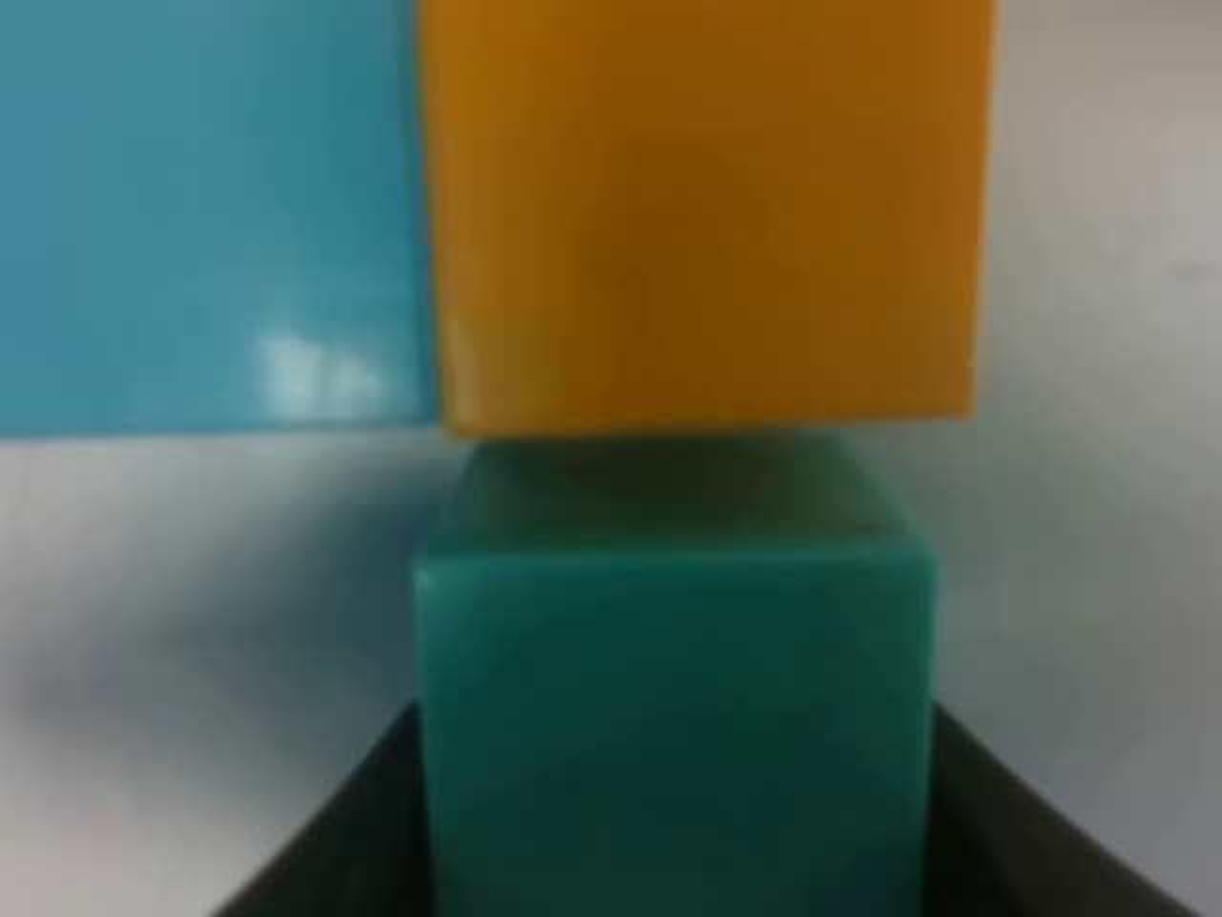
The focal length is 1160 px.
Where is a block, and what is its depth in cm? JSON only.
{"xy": [673, 635], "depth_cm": 9.0}
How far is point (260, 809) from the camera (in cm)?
10.0
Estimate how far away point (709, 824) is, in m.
0.094
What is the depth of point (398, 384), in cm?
8.8
